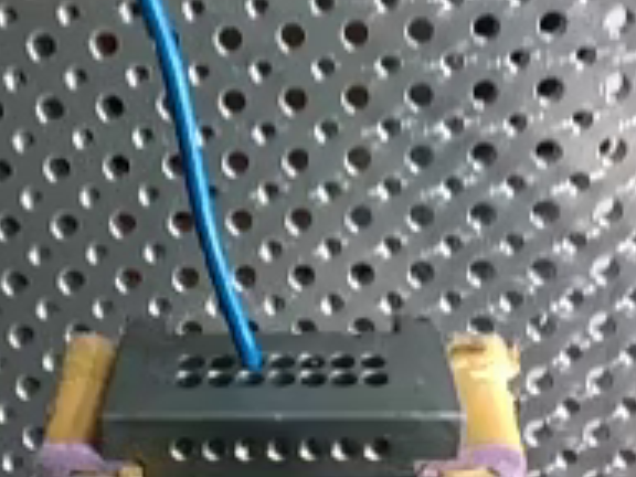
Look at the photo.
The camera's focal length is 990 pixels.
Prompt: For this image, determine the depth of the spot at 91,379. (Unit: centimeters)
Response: 12.5 cm.

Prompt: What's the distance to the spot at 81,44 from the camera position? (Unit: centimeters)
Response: 31.5 cm.

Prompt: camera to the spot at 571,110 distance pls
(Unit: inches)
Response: 12.6 in.

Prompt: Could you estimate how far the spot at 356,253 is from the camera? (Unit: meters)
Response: 0.336 m.

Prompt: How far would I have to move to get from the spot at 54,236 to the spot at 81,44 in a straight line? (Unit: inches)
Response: 2.6 in.

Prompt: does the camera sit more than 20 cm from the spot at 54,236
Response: Yes.

